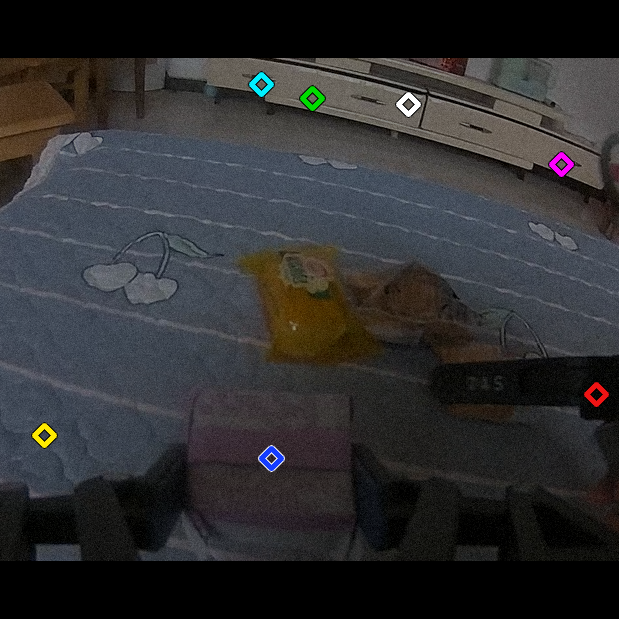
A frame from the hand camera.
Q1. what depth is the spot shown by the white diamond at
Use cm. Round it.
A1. 226

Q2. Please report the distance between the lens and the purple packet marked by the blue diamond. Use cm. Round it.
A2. 12

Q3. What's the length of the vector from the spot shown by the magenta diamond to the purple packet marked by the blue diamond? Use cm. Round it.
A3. 260

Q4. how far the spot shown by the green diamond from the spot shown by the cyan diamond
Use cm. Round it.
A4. 28

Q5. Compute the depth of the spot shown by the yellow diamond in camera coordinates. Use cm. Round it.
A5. 19

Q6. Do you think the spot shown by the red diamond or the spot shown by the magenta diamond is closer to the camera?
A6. spot shown by the red diamond

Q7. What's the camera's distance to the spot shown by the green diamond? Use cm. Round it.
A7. 237

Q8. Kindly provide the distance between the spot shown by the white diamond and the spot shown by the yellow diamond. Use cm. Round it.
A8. 241

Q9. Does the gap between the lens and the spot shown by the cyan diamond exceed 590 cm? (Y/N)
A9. N.

